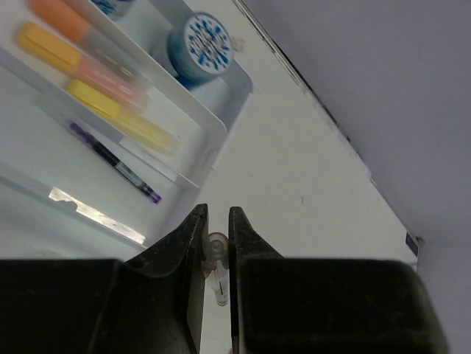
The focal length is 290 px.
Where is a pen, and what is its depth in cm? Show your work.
Location: (97, 147)
Edges: (70, 123), (159, 201)
Size in pixels = √((159 − 70)² + (201 − 123)²) = 118 px
Actual size ≈ 11.2 cm
Depth = focal length × actual size ÷ size in pixels = 290 × 11.2 ÷ 118 = 27.5 cm
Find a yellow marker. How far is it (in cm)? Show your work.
Location: (136, 127)
Edges: (68, 87), (174, 149)
Size in pixels = √((174 − 68)² + (149 − 87)²) = 123 px
Actual size ≈ 11.5 cm
Depth = focal length × actual size ÷ size in pixels = 290 × 11.5 ÷ 123 = 27.1 cm
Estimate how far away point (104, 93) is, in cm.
27.2
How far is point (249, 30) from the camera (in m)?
0.432
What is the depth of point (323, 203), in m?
0.535
